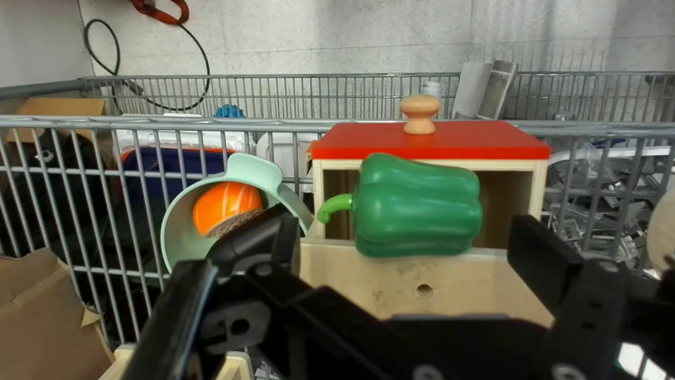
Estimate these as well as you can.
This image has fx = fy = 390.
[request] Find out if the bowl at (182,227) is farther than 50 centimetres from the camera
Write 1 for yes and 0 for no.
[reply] 0
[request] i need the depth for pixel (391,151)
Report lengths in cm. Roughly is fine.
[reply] 19
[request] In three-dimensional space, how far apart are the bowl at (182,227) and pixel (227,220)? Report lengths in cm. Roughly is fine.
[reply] 4
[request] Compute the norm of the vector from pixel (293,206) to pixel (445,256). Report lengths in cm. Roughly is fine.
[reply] 11
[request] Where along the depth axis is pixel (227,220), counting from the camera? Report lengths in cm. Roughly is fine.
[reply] 28
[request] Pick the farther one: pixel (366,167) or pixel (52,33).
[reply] pixel (52,33)
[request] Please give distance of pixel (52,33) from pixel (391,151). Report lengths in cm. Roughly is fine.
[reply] 109
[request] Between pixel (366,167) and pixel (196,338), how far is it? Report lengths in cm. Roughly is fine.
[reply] 10
